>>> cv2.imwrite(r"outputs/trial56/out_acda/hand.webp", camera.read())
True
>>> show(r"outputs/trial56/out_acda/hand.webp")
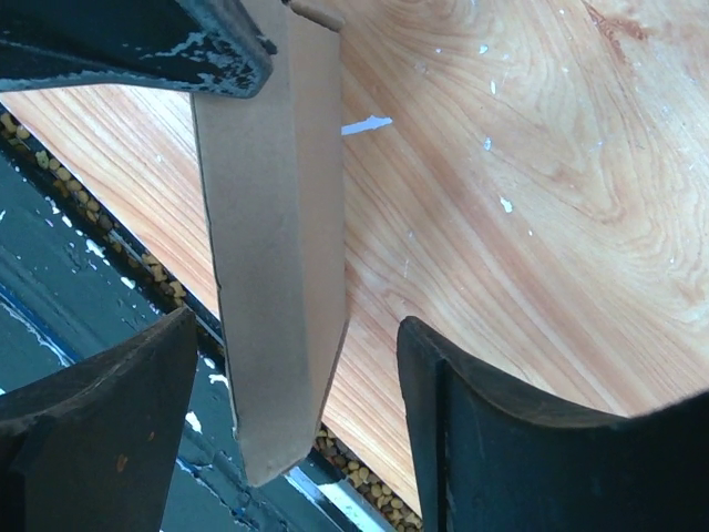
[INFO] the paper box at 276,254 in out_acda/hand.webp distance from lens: 12.0 cm
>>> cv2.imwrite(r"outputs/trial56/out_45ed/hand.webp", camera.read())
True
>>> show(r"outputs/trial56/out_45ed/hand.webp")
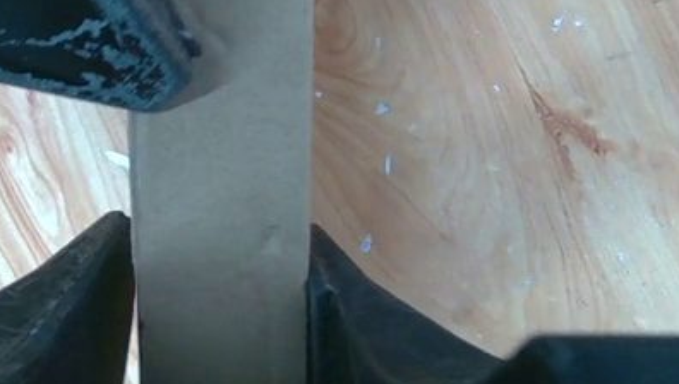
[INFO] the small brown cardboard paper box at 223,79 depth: 9.9 cm
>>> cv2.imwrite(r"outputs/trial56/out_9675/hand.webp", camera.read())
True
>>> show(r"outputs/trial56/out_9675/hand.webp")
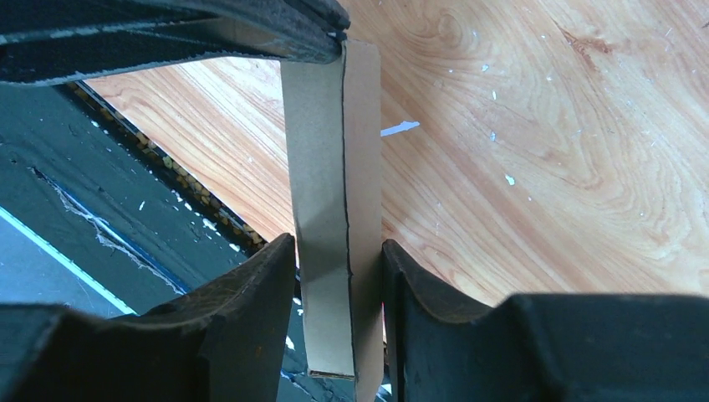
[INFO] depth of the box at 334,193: 11.9 cm
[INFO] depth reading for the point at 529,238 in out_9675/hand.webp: 20.5 cm
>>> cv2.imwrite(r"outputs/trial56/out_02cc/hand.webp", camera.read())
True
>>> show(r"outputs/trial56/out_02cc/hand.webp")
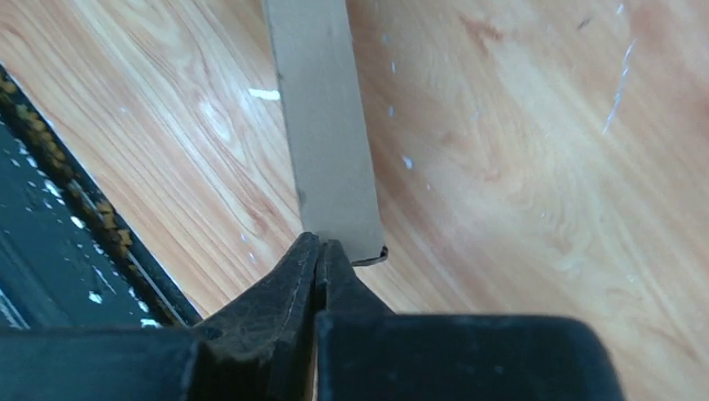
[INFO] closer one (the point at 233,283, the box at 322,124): the box at 322,124
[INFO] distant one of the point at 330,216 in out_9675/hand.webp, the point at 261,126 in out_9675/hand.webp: the point at 261,126 in out_9675/hand.webp
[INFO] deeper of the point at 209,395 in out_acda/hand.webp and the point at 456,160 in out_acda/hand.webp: the point at 209,395 in out_acda/hand.webp
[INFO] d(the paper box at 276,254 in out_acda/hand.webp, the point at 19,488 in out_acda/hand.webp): 7.4 cm
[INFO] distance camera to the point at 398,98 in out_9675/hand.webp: 18.9 cm
